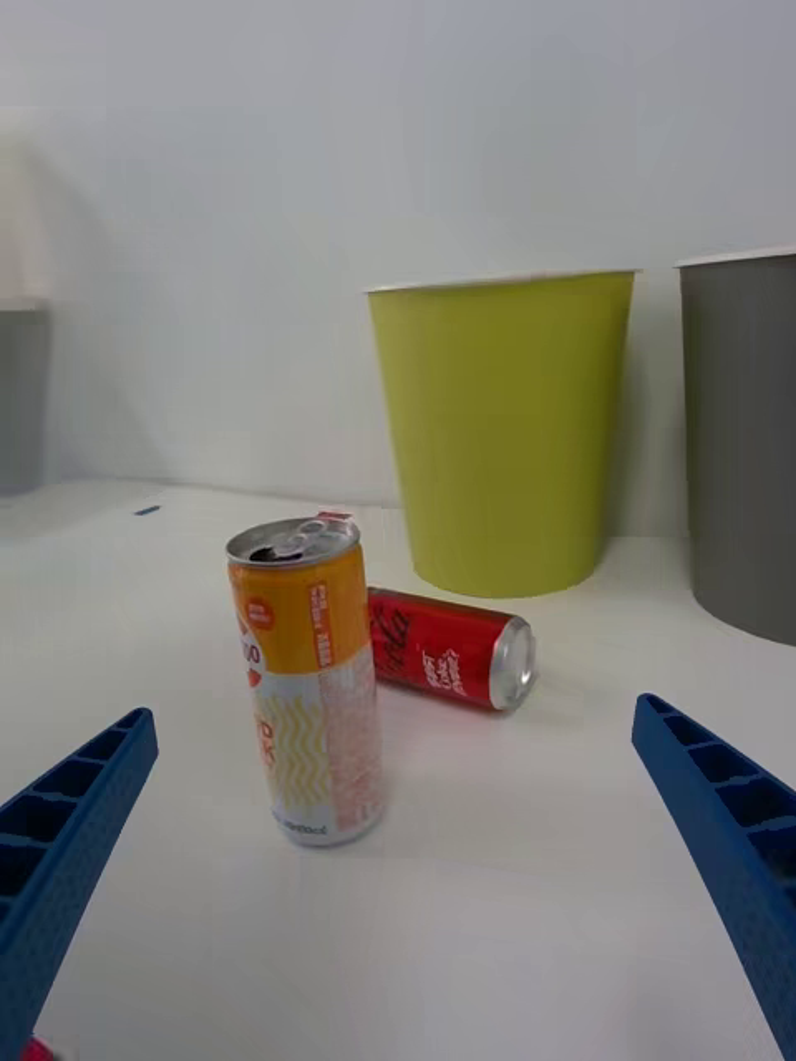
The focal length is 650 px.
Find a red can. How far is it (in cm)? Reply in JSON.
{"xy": [450, 647], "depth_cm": 34.5}
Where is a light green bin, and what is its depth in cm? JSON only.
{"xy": [499, 433], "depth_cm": 44.4}
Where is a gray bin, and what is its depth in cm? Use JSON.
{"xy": [740, 440], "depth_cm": 38.0}
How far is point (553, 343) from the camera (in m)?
0.416
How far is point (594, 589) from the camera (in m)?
0.497
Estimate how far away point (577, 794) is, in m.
0.294
